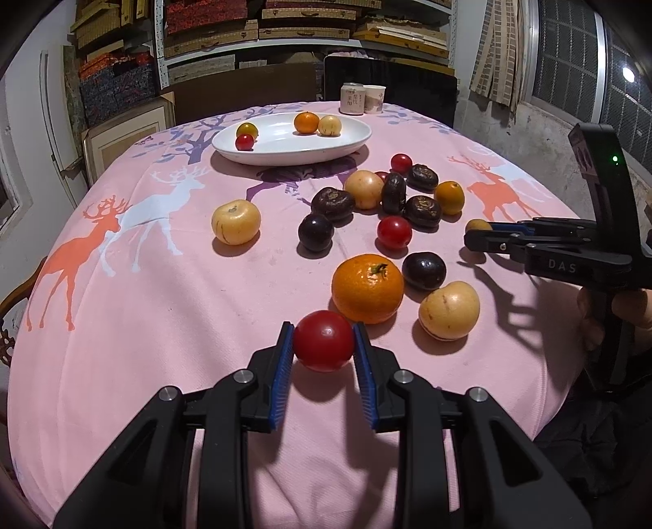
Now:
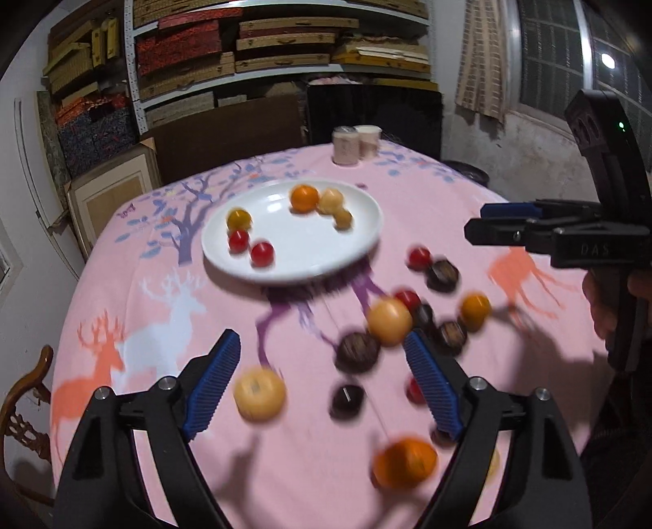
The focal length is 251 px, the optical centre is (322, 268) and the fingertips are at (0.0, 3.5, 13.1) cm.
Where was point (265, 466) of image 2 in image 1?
[221, 282]
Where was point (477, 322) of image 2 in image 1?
[452, 208]
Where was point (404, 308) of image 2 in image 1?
[378, 176]
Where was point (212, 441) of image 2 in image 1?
[178, 257]
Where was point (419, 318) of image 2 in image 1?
[391, 185]
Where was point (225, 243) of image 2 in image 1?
[233, 147]
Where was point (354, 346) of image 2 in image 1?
[328, 195]
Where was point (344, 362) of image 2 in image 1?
[317, 209]
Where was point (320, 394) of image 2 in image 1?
[290, 235]
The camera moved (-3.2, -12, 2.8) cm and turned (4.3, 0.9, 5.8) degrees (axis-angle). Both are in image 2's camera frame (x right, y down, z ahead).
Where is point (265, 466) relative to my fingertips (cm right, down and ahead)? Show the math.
Same point in image 1: (221, 282)
Lens distortion: too large to triangulate
Depth by eye ≈ 14.5 cm
Right of the camera ≈ -4.4 cm
Down from the camera ≈ 15.4 cm
Offset = (right, down, depth) − fingertips = (-4.4, 15.4, 14.5) − (0.0, 3.5, 13.1) = (-4.4, 11.9, 1.4) cm
Between the fingers? no
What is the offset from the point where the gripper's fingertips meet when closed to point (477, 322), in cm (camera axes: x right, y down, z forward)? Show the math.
Same point in image 1: (452, 208)
Lens distortion: too large to triangulate
Depth by eye ≈ 21.9 cm
Right of the camera ≈ 16.1 cm
Down from the camera ≈ 5.6 cm
Offset = (right, down, depth) − fingertips = (16.1, 5.6, 21.9) − (0.0, 3.5, 13.1) = (16.1, 2.1, 8.8) cm
Between the fingers? no
